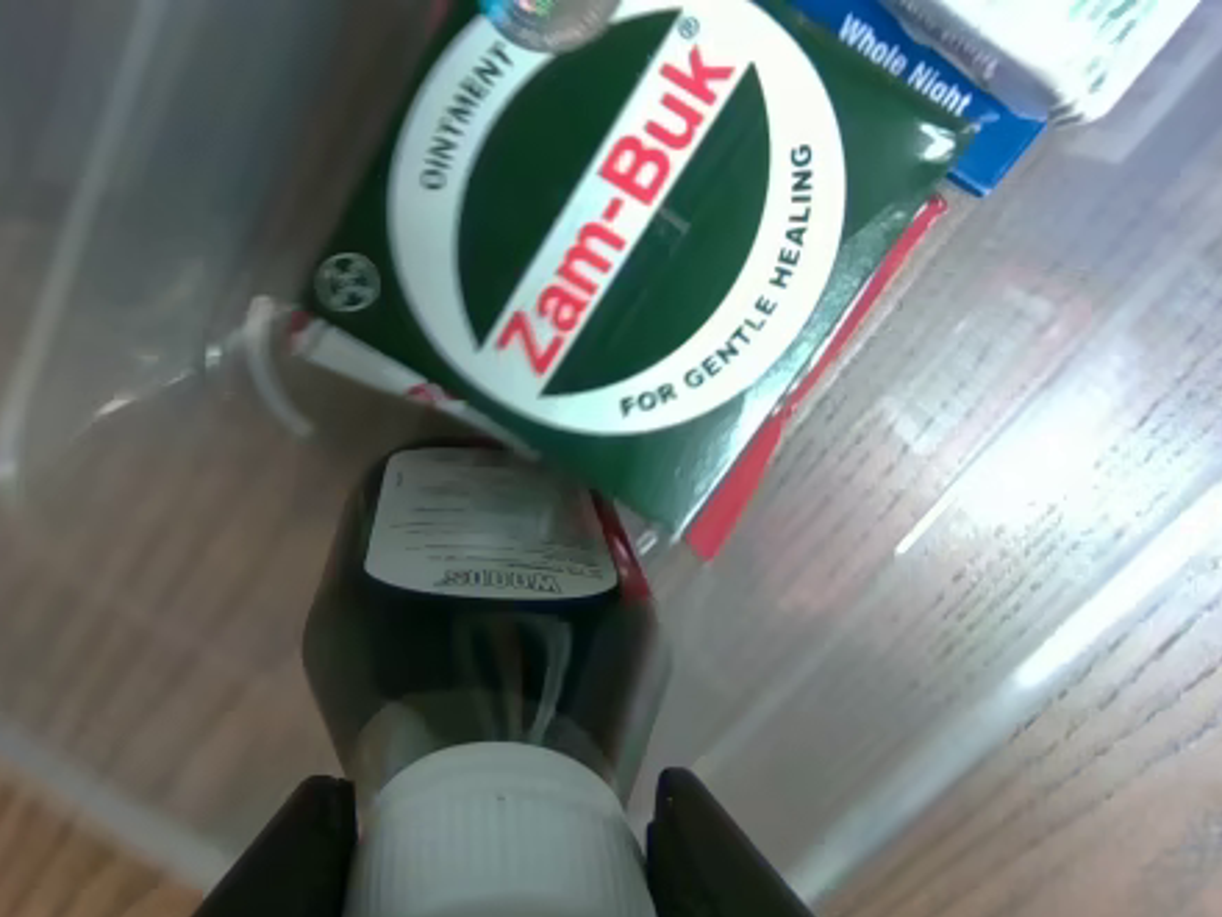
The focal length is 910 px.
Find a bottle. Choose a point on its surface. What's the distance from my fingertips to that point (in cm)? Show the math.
Where the fingertips would meet: at (468, 820), depth ≈ 9.5 cm
Bottle: at (484, 665), depth ≈ 11.6 cm
Forward = object depth − fingertip depth = 11.6 − 9.5 = 2.1 cm
Right of the fingertips ≈ 0.2 cm
Down from the fingertips ≈ -1.3 cm
Total distance = √(forward² + right² + down²) = √(2.1² + 0.2² + (-1.3)²) = 2.5 cm
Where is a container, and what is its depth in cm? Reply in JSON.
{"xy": [65, 504], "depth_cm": 22.1}
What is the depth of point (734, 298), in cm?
11.3
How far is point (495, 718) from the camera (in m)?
0.109
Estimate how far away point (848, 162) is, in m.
0.106
